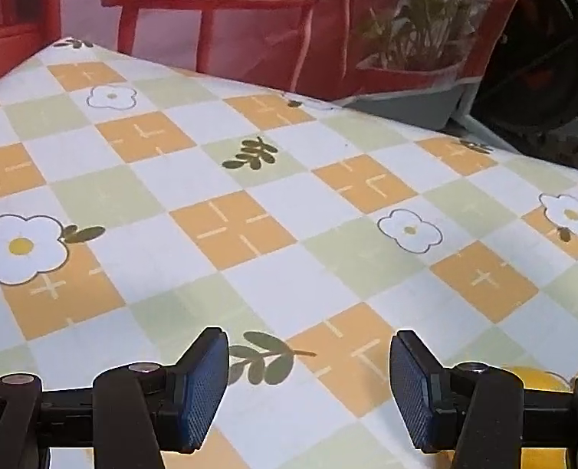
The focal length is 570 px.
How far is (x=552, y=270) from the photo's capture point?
1.202ft

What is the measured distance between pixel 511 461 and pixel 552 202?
0.412 meters

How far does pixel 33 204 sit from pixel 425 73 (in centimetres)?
104.3

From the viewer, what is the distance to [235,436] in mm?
241

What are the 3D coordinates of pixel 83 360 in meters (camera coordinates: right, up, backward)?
(-0.097, -0.060, -0.254)

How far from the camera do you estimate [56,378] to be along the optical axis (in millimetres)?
242

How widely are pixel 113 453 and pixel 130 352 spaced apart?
197mm

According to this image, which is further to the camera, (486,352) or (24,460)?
(486,352)

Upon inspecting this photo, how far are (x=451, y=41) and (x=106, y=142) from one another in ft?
3.281

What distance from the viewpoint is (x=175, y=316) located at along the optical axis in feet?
0.936

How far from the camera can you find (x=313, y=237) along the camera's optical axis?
35.1 centimetres

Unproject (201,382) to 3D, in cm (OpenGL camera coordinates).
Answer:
(-1.8, -3.0, -11.4)

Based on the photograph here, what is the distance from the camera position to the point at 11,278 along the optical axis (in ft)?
0.919

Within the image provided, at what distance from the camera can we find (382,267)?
34.0cm

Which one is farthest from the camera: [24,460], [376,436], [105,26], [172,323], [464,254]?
[105,26]

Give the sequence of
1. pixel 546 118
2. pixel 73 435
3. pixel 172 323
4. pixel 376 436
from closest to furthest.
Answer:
pixel 73 435 < pixel 376 436 < pixel 172 323 < pixel 546 118

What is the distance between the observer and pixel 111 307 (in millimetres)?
281

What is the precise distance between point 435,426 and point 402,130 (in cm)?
40.5

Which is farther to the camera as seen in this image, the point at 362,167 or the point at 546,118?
the point at 546,118

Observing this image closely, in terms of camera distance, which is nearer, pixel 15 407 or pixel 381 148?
pixel 15 407

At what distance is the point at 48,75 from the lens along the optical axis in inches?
17.48

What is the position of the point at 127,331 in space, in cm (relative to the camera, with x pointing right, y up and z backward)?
(-7.9, -4.8, -27.3)

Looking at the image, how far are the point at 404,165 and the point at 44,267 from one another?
0.274 meters
